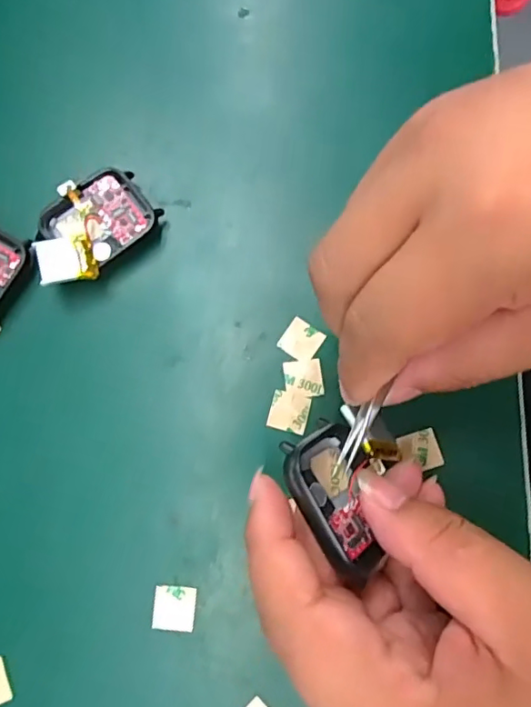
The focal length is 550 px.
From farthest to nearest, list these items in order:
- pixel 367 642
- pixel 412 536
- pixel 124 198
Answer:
pixel 124 198, pixel 412 536, pixel 367 642

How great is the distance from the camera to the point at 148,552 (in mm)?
214

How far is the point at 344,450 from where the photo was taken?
0.621ft

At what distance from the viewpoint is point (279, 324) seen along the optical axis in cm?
22.8

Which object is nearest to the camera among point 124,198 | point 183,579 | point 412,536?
point 412,536

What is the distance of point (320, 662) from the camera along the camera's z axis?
13.5 centimetres

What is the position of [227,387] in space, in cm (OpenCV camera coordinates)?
(-1.6, 1.4, 22.9)

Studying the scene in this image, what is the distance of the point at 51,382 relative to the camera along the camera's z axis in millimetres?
230

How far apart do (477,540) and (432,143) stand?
110 millimetres

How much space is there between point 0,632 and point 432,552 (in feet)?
0.532

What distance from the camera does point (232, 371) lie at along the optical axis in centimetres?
23.0

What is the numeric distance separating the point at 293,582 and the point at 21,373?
147 millimetres

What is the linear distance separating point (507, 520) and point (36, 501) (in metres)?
0.183

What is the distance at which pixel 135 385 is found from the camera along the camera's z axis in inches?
9.09

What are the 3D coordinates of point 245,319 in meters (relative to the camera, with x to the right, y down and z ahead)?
(-0.009, -0.014, 0.230)

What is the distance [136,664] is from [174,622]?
21 mm

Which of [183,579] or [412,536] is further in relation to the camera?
[183,579]

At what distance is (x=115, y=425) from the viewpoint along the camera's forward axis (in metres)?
0.229

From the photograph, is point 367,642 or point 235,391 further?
point 235,391

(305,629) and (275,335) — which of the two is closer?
(305,629)

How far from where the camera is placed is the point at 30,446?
22.4 centimetres

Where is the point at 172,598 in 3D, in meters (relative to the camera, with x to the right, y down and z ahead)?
(-0.035, 0.092, 0.207)

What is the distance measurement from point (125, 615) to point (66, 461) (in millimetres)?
64
